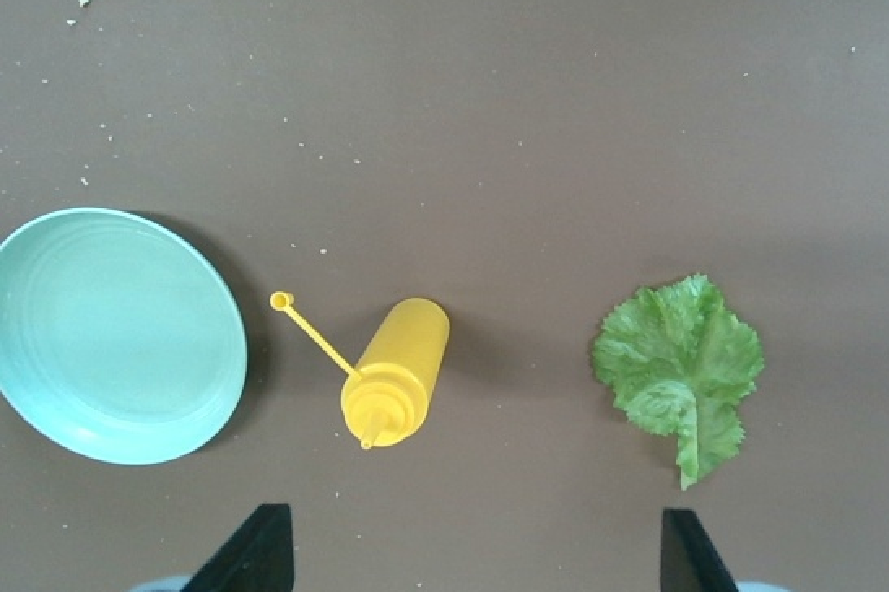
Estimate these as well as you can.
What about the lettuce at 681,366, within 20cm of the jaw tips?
no
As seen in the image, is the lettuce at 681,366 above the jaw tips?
yes
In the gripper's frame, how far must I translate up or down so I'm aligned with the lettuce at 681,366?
3.0cm down
